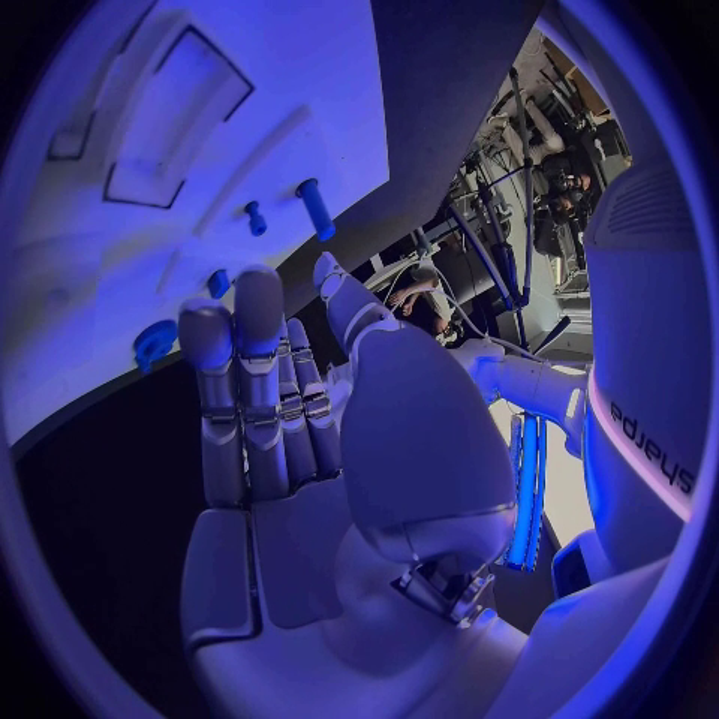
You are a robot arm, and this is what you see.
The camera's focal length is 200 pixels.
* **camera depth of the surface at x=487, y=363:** 38.7 cm
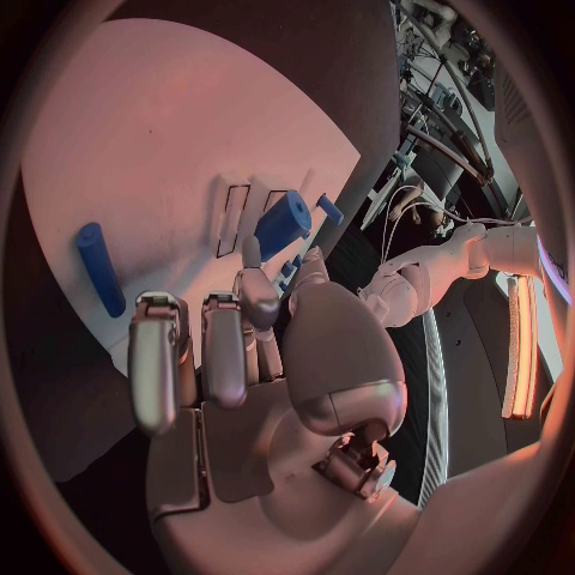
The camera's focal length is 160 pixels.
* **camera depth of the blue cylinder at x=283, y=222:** 12.0 cm
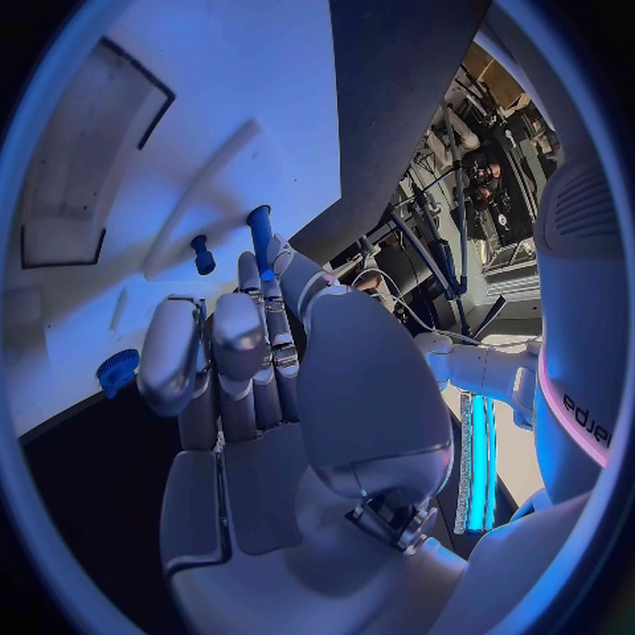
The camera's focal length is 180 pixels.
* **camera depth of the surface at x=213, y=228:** 11.0 cm
